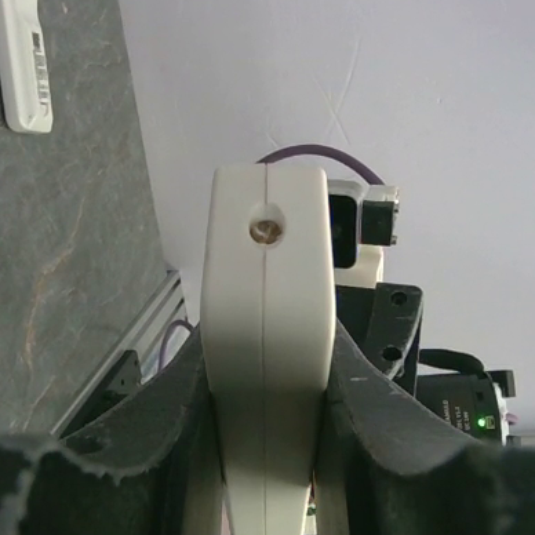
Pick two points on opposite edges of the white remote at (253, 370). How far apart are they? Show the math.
Physical size ≈ 2.0 cm
Edge pixels: (206, 370), (328, 370)
Size in pixels = 328 - 206 = 122 px
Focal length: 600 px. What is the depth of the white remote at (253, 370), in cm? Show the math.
Depth = focal length * physical size / size in pixels = 600 * 2.0 / 122 = 9.8 cm
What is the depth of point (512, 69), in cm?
69.7
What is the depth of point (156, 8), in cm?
71.5
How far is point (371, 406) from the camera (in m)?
0.088
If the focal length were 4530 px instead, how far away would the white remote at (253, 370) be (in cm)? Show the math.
Depth = focal length * physical size / size in pixels = 4530 * 2.0 / 122 = 74.3 cm
